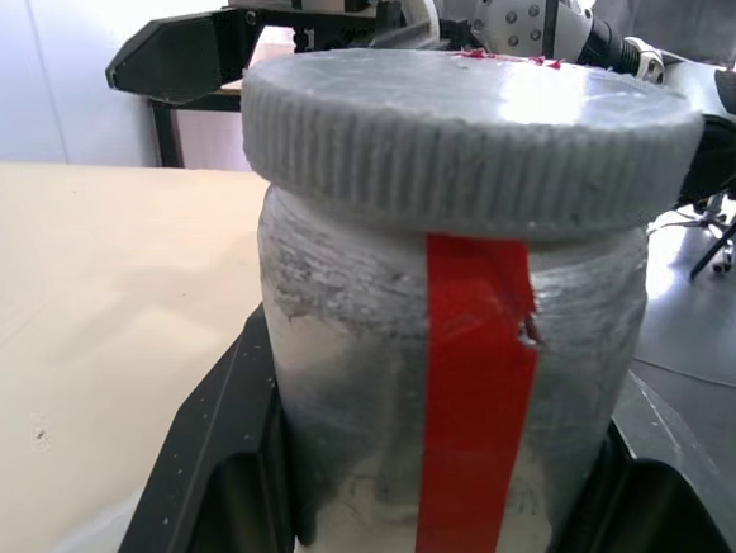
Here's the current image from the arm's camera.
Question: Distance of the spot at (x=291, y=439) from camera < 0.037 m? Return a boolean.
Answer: False

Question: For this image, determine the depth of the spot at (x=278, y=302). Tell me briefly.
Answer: Estimated at 0.059 m.

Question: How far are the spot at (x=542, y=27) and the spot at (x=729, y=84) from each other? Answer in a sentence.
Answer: I'd say 0.130 m.

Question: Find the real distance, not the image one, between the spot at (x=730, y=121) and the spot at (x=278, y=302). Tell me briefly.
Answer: About 0.319 m apart.

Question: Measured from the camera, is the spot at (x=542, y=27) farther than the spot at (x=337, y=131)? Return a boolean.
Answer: True

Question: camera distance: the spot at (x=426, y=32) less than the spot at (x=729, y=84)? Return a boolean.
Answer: True

